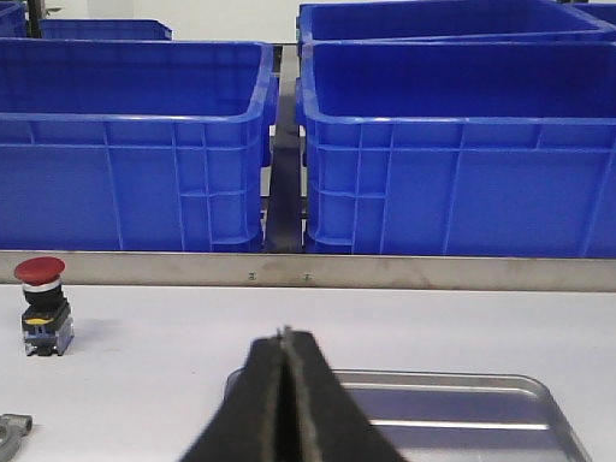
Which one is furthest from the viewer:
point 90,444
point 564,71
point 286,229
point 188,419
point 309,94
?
point 564,71

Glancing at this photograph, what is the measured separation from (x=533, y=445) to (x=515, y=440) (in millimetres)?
11

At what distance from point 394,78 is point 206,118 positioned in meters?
0.369

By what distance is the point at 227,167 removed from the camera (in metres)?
0.559

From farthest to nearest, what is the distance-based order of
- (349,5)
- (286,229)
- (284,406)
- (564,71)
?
1. (349,5)
2. (564,71)
3. (286,229)
4. (284,406)

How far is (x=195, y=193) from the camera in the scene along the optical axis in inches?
22.48

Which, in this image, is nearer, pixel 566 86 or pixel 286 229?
pixel 286 229

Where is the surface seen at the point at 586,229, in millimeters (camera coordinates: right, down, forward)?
(269, -2, 596)

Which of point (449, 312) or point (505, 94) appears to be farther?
point (505, 94)

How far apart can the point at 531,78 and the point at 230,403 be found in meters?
0.822

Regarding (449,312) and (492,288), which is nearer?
(449,312)

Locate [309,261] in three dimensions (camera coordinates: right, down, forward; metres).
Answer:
(0.002, 0.031, 0.599)

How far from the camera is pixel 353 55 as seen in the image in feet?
2.635

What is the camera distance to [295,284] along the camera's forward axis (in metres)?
0.610

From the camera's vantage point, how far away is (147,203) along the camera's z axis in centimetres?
57.7

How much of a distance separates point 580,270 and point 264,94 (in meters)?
0.359

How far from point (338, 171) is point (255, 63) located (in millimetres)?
315

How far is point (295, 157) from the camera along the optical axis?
843 millimetres

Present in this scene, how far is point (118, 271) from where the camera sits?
60.1 cm

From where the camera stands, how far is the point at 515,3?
3.531ft

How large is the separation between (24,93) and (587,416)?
30.64 inches

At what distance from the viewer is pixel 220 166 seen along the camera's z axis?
0.558 m

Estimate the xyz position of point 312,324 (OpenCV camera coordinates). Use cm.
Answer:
(0.4, 8.4, 54.0)
